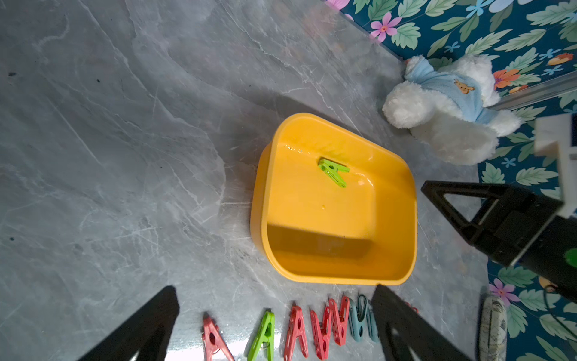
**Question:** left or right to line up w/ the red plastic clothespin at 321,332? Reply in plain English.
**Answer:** The red plastic clothespin at 321,332? right.

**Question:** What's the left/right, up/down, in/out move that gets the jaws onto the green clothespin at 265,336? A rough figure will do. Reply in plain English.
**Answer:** Estimate: 16 millimeters left, 162 millimeters down and 68 millimeters forward.

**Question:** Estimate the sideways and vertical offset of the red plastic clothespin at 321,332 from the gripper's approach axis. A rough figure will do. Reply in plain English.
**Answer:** To line the gripper up with the red plastic clothespin at 321,332 in its own frame, it should move 56 millimeters right and 199 millimeters down.

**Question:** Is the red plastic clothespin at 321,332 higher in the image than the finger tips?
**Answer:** No.

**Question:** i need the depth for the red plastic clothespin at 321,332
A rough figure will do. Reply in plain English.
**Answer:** The red plastic clothespin at 321,332 sits about 266 millimeters away.

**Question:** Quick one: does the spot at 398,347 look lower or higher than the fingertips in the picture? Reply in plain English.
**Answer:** In the picture, the spot at 398,347 appears lower than the fingertips.

